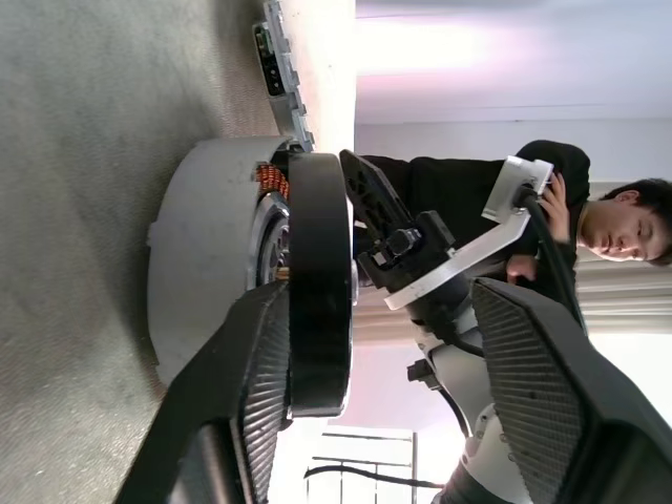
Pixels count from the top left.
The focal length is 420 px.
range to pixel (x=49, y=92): 7.8 centimeters.
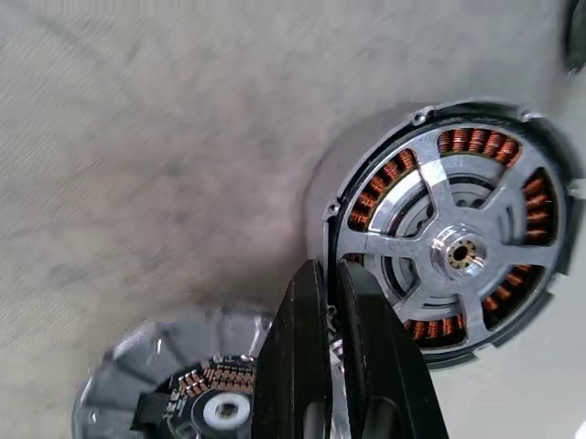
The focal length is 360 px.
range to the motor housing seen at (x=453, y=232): 10.2 centimeters.
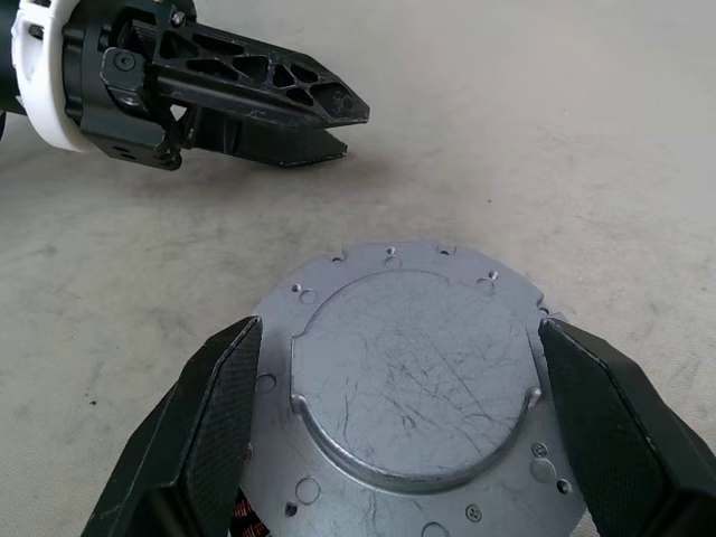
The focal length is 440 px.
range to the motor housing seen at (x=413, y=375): 9.5 centimeters.
